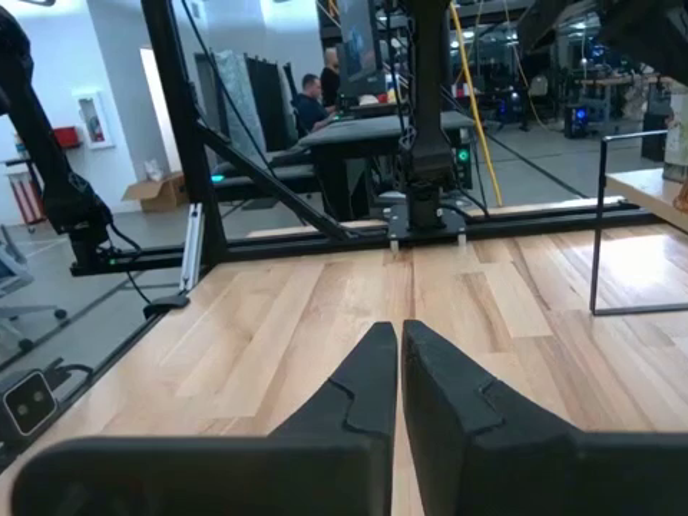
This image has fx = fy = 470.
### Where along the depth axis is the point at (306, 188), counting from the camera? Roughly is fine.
1.3 meters

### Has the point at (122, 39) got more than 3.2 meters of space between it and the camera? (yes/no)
yes

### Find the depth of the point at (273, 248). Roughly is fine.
0.8 meters

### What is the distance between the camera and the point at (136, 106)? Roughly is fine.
5.2 meters

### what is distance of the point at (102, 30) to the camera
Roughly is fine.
4.7 meters

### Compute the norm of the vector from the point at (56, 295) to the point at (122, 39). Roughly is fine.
3.1 meters

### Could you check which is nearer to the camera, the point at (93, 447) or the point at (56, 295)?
the point at (93, 447)

